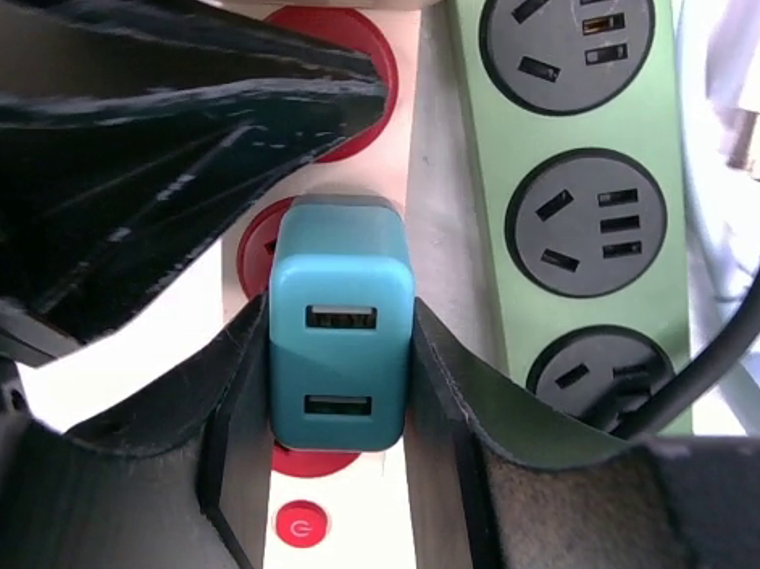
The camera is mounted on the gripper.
If the green power strip switched sides relative to the gripper, would it end up on the camera's right? -> No
The green power strip would fall on which page of a book spread, left or right, if the image is printed as-is? -> Right
